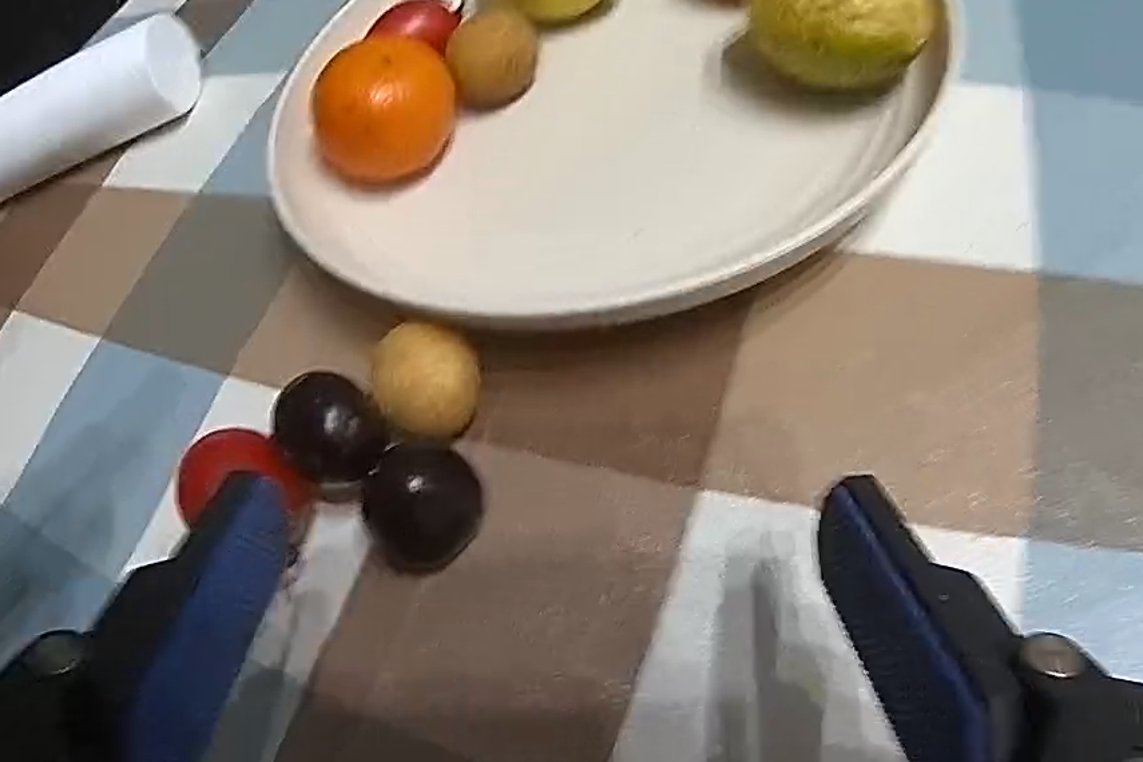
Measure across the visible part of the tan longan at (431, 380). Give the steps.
True size ≈ 2.5 cm
Opposite edges: (369, 369), (481, 390)
Size in pixels = √((481 - 369)² + (390 - 369)²) = 114 px
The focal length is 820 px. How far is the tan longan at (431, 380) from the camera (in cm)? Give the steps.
Depth = focal length · true size / size in pixels = 820 · 2.5 / 114 = 18.0 cm
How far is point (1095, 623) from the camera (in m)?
0.116
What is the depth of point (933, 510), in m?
0.141
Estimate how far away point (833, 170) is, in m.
0.194
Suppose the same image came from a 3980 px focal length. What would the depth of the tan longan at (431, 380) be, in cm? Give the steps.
Depth = focal length · true size / size in pixels = 3980 · 2.5 / 114 = 87.3 cm
